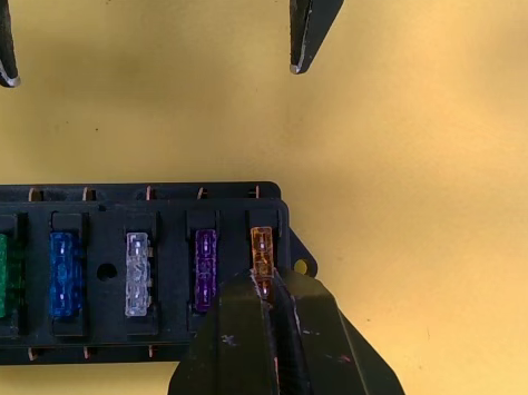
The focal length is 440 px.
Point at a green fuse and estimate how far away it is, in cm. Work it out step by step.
Pixel: (3, 279)
Edge pixels: (1, 318), (3, 235)
Span in pixels = sqrt((3 - 1)^2 + (318 - 235)^2) = 83 px
True span ≈ 1.8 cm
Depth = focal length * true span / span in pixels = 440 * 1.8 / 83 = 9.5 cm
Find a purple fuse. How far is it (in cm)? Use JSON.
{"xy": [206, 237], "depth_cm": 10.1}
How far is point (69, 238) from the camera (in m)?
0.096
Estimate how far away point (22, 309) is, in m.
0.097
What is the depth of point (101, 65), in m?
0.129
